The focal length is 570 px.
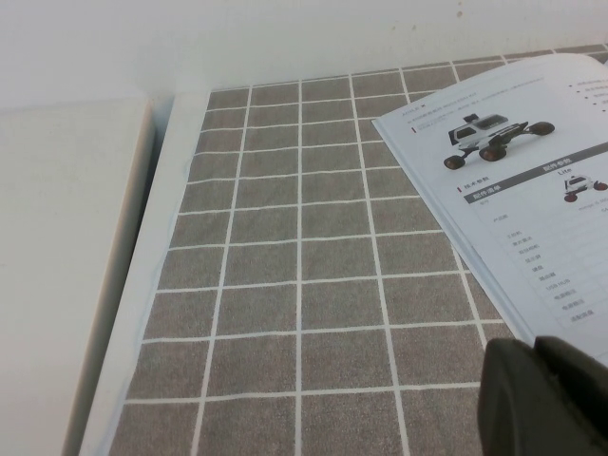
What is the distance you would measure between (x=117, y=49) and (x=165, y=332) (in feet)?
1.129

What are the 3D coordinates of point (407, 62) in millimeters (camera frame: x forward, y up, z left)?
(589, 178, -109)

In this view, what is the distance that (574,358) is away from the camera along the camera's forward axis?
0.326ft

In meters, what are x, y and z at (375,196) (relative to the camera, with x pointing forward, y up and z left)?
(0.406, 0.028, -0.053)

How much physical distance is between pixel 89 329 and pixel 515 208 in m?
0.274

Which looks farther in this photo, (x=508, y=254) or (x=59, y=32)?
(x=59, y=32)

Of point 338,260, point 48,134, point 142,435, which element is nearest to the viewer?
point 142,435

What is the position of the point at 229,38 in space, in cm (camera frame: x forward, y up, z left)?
(56.1, 19.2, 6.9)

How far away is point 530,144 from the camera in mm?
413

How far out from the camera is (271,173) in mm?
444

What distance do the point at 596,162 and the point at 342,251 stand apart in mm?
177

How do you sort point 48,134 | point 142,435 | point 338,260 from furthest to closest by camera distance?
1. point 48,134
2. point 338,260
3. point 142,435

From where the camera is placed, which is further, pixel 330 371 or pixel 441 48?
pixel 441 48

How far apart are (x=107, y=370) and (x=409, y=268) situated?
0.596ft

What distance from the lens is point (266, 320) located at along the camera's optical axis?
32.6 cm

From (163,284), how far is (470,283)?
0.609 feet

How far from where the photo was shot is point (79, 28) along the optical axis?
0.543 meters

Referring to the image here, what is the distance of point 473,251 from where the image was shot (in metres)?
0.350

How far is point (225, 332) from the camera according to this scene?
0.323 meters

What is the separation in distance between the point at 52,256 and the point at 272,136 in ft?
0.653

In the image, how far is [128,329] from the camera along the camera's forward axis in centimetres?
33.5

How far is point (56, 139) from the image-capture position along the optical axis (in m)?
0.534

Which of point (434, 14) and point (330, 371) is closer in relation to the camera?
point (330, 371)
